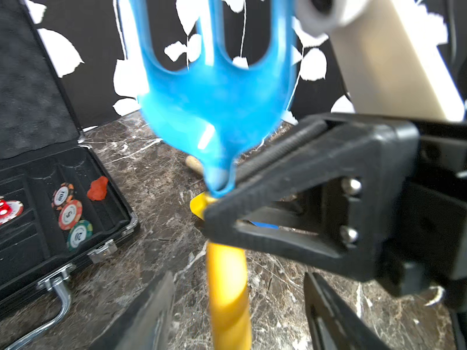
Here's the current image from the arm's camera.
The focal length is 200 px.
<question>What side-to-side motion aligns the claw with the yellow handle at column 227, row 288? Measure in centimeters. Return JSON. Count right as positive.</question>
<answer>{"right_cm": -0.5}</answer>
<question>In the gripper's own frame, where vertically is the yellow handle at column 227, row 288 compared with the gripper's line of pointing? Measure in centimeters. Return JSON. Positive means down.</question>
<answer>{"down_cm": 0.5}</answer>
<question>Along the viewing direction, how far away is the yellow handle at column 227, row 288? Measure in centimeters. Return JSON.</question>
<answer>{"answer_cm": 9.7}</answer>
